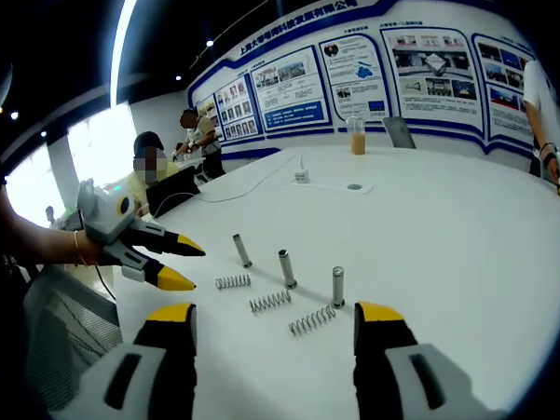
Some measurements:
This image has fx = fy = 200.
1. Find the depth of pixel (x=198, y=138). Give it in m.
Approximately 2.226 meters.
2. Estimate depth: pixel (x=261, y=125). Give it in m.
Approximately 2.940 meters.
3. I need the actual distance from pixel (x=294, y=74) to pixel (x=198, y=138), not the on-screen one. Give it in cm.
Approximately 149.6 centimeters.
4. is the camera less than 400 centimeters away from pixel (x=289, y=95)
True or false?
True.
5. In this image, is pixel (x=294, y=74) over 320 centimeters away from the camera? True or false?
False.
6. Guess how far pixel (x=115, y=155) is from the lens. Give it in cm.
Approximately 299.8 centimeters.
